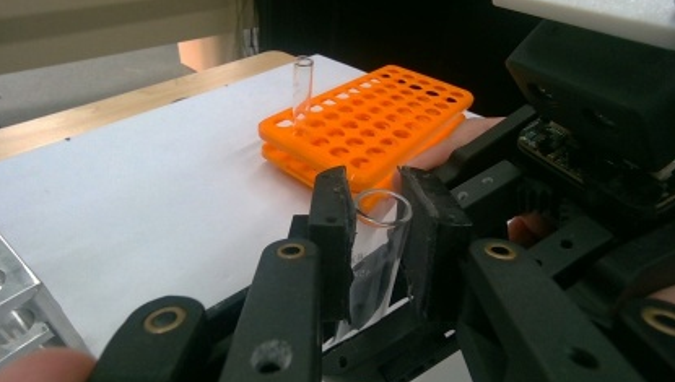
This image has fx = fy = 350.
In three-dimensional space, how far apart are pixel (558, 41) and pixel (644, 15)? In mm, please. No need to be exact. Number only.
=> 26
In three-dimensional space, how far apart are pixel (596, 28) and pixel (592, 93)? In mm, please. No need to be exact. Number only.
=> 17
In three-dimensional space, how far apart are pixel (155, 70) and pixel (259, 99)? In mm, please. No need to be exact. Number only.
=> 1942
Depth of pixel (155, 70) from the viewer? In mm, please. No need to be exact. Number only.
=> 2047
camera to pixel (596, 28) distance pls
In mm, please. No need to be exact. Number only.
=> 89
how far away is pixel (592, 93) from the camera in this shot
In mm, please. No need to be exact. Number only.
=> 96
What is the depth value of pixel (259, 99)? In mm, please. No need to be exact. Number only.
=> 461
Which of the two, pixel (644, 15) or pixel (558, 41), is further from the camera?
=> pixel (558, 41)
